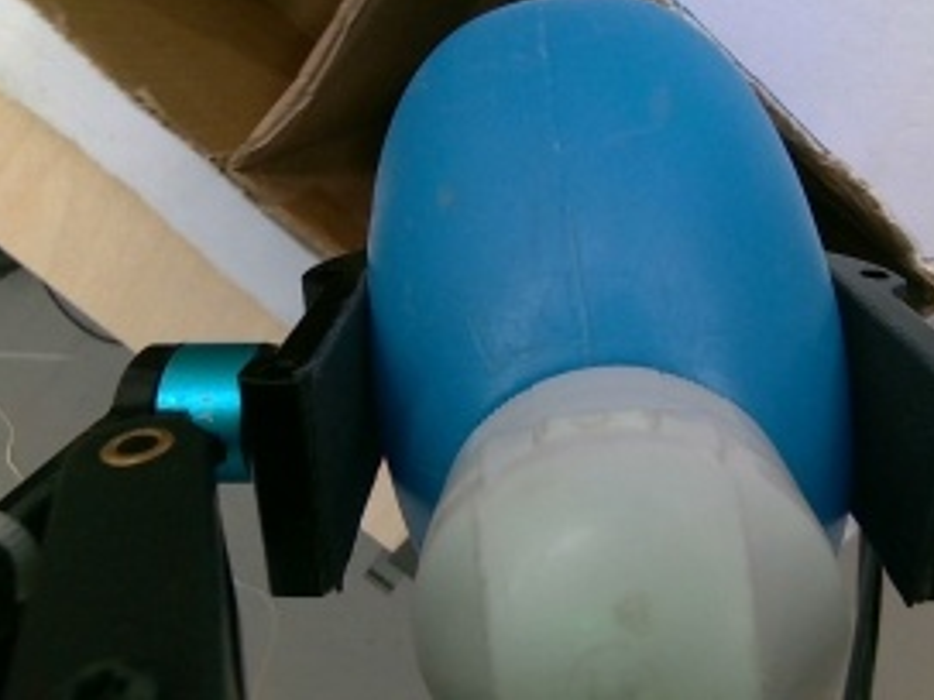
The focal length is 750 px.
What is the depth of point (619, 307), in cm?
8.0
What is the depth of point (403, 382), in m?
0.089
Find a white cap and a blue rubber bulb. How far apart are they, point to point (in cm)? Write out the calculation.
White cap: pixel (626, 571), depth ≈ 5.5 cm
Blue rubber bulb: pixel (592, 238), depth ≈ 8.3 cm
Difference in the image plane ≈ 2.7 cm
Depth difference = 8.3 − 5.5 = 2.8 cm
Distance = √(difference in the image plane² + depth difference²) = √(2.7² + 2.8²) = 3.9 cm
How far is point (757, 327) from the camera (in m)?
0.083
